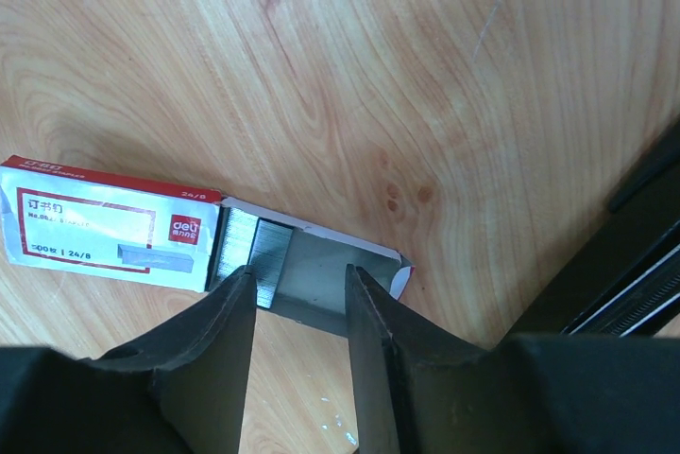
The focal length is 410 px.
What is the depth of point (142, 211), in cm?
13.5
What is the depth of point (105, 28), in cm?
13.1
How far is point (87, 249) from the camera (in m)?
0.14
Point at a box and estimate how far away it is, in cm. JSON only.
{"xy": [93, 222], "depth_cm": 13.5}
